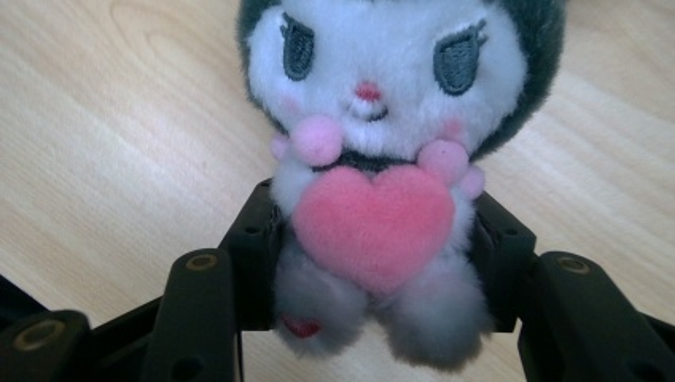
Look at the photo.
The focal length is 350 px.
Operator: Range to the small plush toy seen at (374, 150)?
Options: 1 in | 3 in | 2 in
Robot: 3 in
Operator: distance camera point (220, 74)
Options: 6 in | 3 in
Robot: 6 in
Operator: When you look at this picture and think about how far things are from the camera, which would you say is nearer, point (510, 350) or point (131, 322)?
Options: point (131, 322) | point (510, 350)
Robot: point (131, 322)
Operator: From the viewpoint of this shot, is point (620, 228) under 3 in away?
Options: No | Yes
Robot: No
Operator: Could you estimate how far point (526, 231) is from the camera?
Options: 7 in | 3 in | 5 in | 10 in
Robot: 3 in
Operator: Distance from point (526, 231) to point (131, 322)? [inches] Round it.
Robot: 3 in
